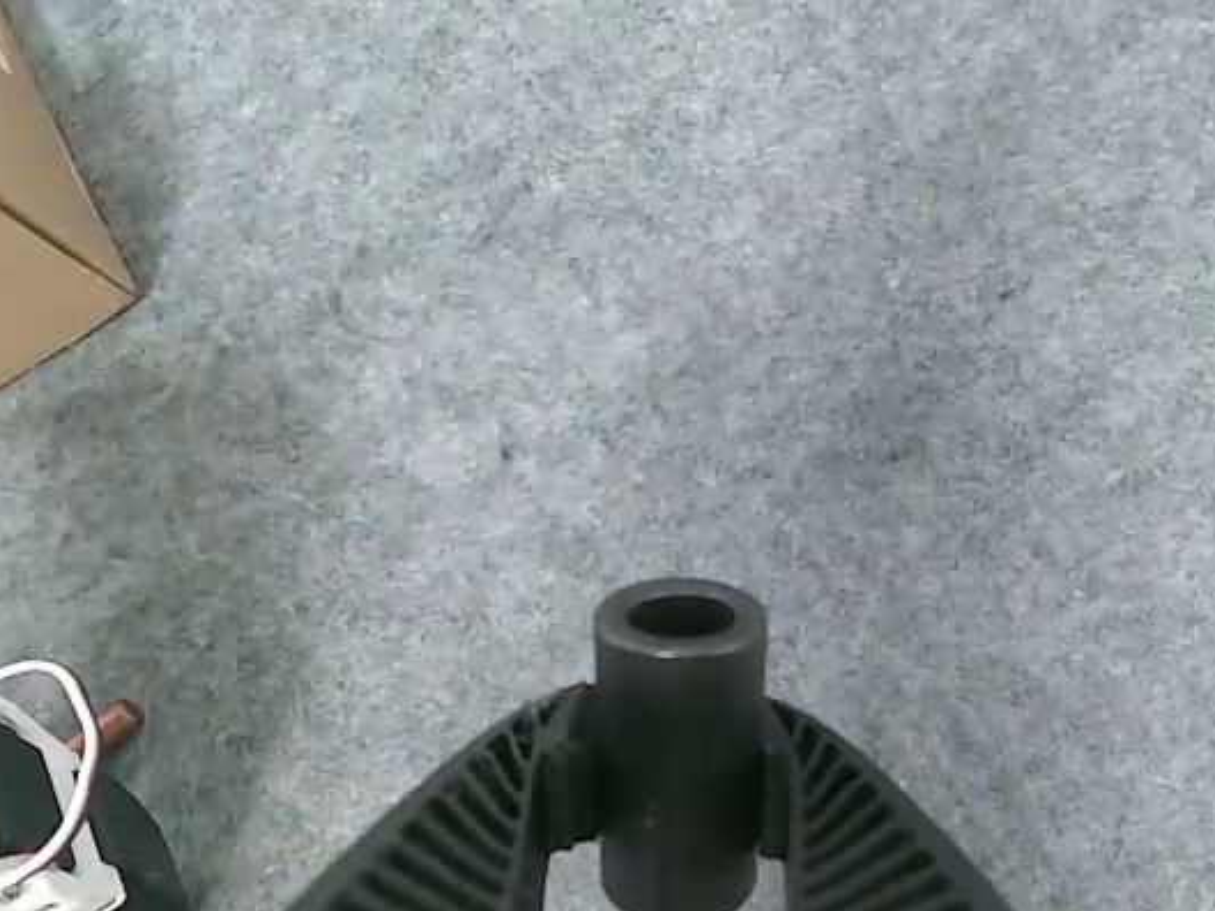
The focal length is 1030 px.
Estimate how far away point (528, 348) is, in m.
0.298
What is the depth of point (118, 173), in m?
0.324
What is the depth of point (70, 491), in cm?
30.2
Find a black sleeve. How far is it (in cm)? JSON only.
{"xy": [682, 746], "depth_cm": 11.4}
